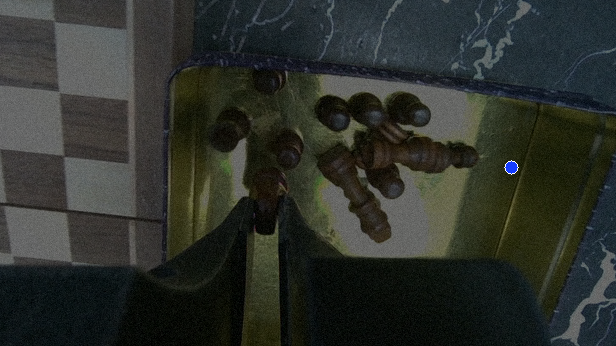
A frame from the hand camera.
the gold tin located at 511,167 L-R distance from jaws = right by 5 inches
